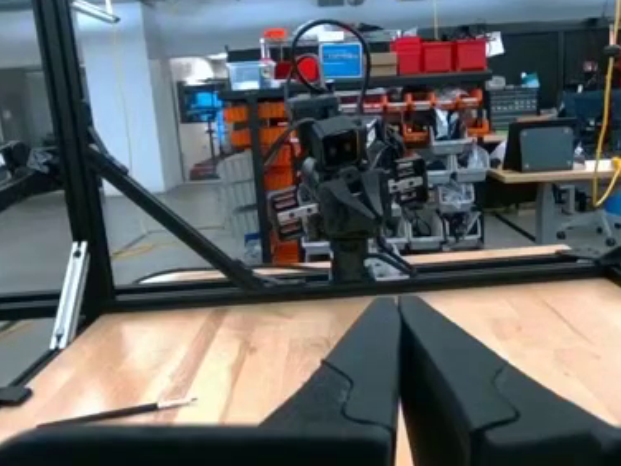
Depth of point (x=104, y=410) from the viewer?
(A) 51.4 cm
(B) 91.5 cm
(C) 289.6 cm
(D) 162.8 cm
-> A
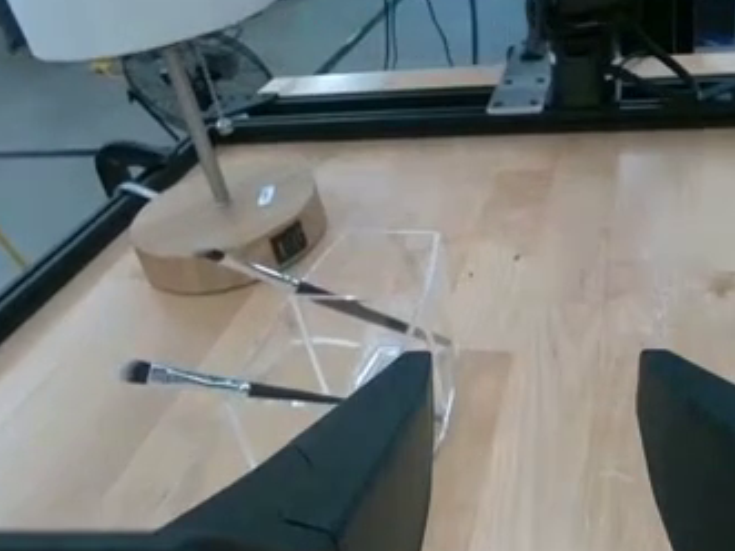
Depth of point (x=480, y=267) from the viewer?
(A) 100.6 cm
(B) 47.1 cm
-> B
